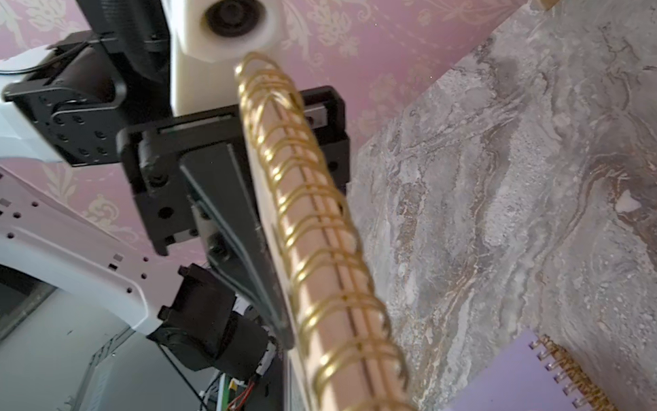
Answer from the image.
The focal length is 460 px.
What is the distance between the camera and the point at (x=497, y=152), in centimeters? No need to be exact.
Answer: 50 centimeters
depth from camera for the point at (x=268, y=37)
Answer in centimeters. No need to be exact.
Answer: 17 centimeters
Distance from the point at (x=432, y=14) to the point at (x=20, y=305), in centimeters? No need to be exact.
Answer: 100 centimeters
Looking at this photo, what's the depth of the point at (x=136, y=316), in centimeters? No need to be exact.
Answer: 49 centimeters
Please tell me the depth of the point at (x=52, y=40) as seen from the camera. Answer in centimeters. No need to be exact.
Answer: 68 centimeters
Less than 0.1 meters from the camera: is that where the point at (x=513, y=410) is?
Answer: no
